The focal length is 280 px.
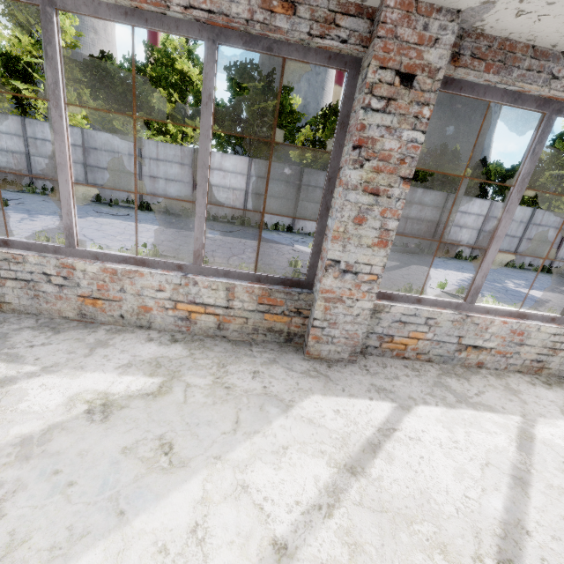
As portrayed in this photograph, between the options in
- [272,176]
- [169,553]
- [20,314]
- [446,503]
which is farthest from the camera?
[272,176]

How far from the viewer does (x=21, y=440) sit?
1816 millimetres

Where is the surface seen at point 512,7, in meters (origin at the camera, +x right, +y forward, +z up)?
(1.63, 1.99, 1.94)

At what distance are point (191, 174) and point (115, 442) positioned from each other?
1647 centimetres

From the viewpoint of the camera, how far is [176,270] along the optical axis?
3066 millimetres

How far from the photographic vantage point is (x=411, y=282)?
1114cm

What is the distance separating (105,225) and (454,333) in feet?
42.4

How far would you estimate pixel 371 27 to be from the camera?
7.50ft

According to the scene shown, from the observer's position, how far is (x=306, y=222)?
1745 cm

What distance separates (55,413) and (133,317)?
48.3 inches

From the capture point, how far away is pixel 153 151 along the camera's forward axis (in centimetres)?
1561

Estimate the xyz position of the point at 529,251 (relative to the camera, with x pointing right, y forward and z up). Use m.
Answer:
(16.41, 18.72, 2.02)

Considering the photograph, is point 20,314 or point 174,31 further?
point 20,314

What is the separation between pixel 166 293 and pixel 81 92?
22798 millimetres

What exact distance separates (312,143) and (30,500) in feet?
72.2

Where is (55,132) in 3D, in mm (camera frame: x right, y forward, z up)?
(-2054, 2562, 1357)

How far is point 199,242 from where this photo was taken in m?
2.97

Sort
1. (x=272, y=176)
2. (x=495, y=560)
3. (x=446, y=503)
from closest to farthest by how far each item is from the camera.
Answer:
1. (x=495, y=560)
2. (x=446, y=503)
3. (x=272, y=176)

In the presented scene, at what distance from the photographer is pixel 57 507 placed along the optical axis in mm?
1518

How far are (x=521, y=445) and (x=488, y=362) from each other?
4.07 ft

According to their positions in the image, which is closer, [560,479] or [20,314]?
[560,479]

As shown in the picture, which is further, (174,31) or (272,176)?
(272,176)

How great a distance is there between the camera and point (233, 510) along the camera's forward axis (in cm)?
164
